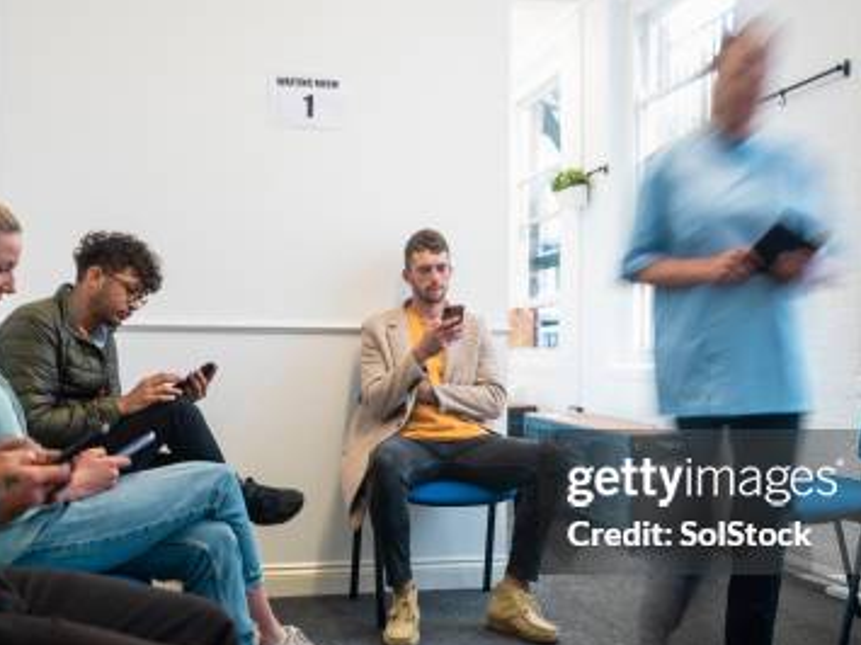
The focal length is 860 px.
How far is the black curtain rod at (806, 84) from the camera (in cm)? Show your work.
Edges: (762, 102), (852, 66)
Physical size ≈ 37.8 cm
Size in the image = √((852 - 762)² + (102 - 66)²) = 97 px
Depth = focal length × physical size / size in the image = 860 × 37.8 / 97 = 335.1 cm
